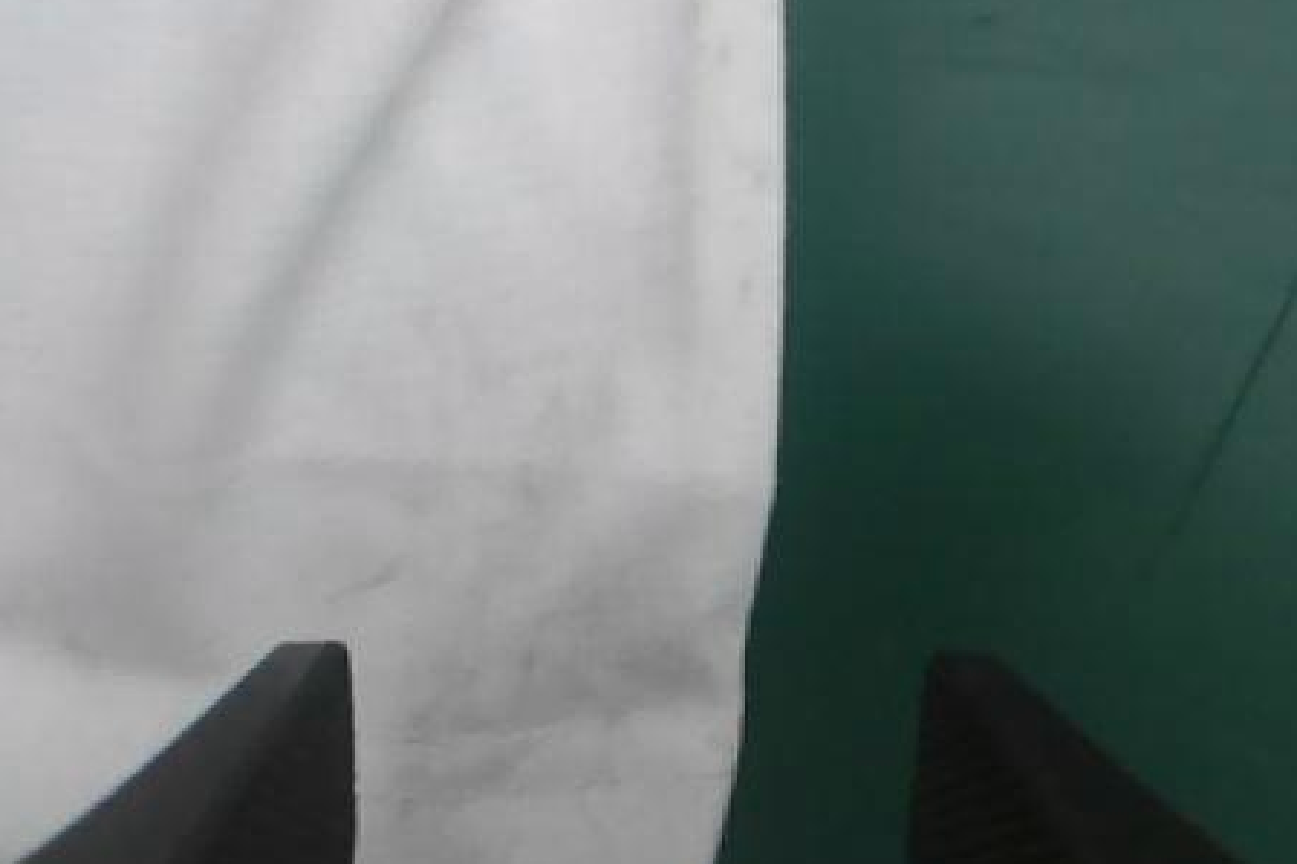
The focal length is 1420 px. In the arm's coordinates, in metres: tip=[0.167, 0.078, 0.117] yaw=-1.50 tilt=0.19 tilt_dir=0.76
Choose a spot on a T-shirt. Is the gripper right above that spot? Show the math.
T-shirt: pixel (220, 270)
Where the gripper would land: (674, 579)
Error right in the image ≈ -0.052 m
Error up in the image ≈ 0.033 m
Image right, in the arm's axes = (cos(yaw), sin(yaw)) = (cos(-1.50), sin(-1.50)) = (0.071, -0.997)
Image up, in the arm's axes = (-sin(yaw), cos(yaw)) = (0.997, 0.071)
Move = error right × image right + error up × image up = -0.052 × (0.071, -0.997) + 0.033 × (0.997, 0.071) = (0.029, 0.054) m
New position = tip + move = (0.167, 0.078) + (0.029, 0.054) = (0.196, 0.132) m
Length of the move = √(0.029² + 0.054²) = 0.061 m
Lined up (within 0.02 m)? 0.061 ≥ 0.02, so no
